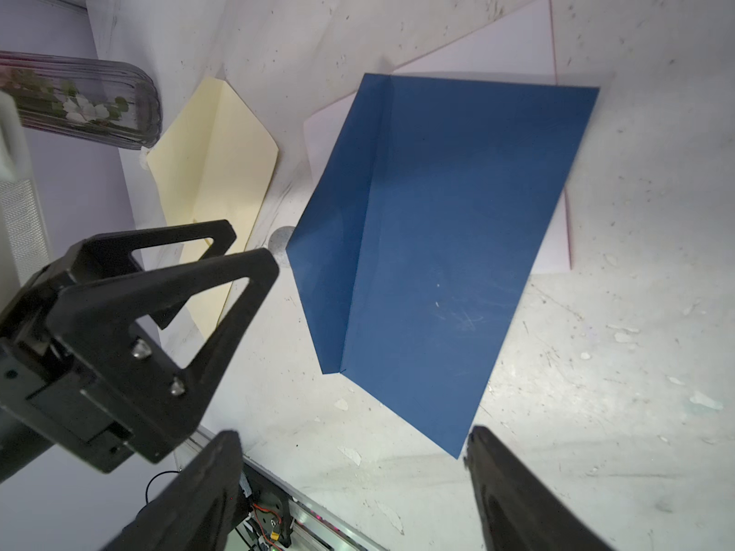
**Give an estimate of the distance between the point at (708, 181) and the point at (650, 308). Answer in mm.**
~54 millimeters

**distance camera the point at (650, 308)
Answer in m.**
~0.151 meters

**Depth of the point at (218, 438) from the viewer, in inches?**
~3.3 inches

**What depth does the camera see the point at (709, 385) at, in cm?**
~14.4 centimeters

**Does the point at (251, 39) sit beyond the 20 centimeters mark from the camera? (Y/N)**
Y

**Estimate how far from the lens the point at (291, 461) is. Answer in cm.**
~36.5 centimeters

